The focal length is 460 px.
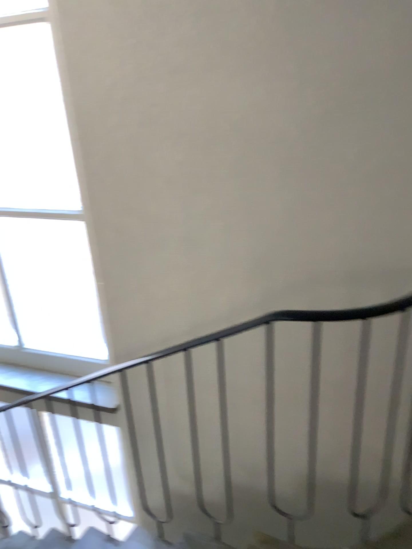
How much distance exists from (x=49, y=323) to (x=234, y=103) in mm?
1866

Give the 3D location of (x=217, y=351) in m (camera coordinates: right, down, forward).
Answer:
(0.05, 0.35, 1.91)

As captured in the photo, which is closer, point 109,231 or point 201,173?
point 201,173

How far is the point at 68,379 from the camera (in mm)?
2668

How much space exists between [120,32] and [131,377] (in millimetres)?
1524

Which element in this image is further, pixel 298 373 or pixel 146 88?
pixel 298 373

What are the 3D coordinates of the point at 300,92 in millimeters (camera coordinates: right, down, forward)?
(307, -569, 1468)

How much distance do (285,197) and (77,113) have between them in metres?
0.88

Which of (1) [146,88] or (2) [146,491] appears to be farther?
(2) [146,491]

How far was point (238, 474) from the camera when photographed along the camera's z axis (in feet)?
7.28

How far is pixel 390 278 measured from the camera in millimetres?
1595

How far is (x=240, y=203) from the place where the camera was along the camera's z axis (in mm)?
1689

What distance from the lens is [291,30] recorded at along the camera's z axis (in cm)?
141

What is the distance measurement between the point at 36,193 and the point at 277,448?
1718 millimetres

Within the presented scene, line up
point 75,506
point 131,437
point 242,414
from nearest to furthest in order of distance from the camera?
point 242,414
point 131,437
point 75,506

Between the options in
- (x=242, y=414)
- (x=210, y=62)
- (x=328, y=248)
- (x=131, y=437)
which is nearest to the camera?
(x=210, y=62)

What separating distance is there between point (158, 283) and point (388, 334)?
0.94m

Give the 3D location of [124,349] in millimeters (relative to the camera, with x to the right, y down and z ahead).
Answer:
(-388, 391, 2191)

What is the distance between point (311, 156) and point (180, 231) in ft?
1.93

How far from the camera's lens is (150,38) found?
5.17 ft

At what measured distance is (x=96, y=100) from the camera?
5.71 feet

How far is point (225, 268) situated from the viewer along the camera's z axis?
1.82 metres

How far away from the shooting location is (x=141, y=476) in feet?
8.11
